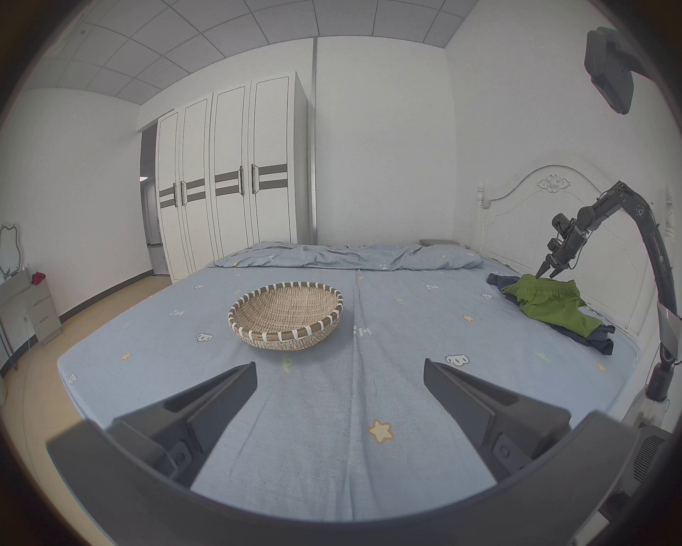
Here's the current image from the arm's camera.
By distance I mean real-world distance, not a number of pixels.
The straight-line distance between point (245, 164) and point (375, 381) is 166 centimeters.
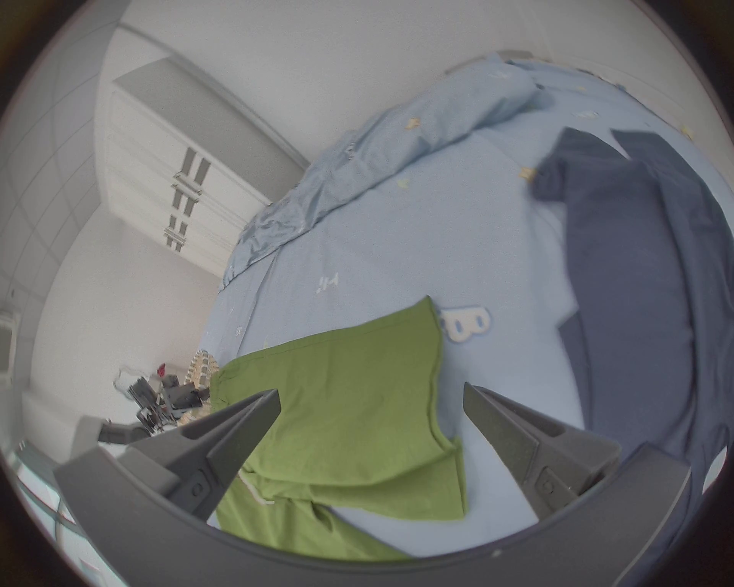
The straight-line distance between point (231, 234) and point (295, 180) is 69 centimeters.
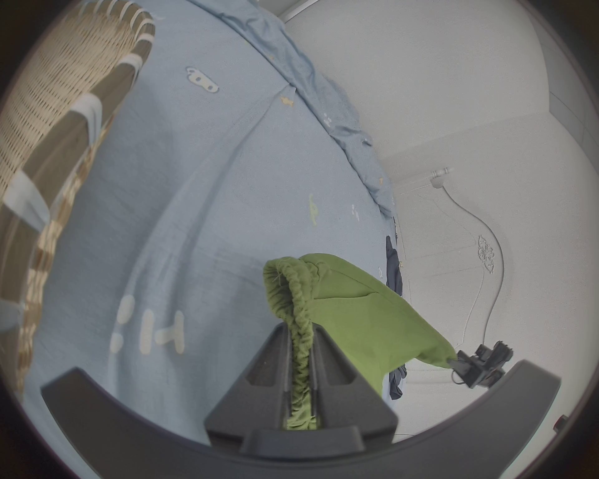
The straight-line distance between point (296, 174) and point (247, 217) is 12 centimeters.
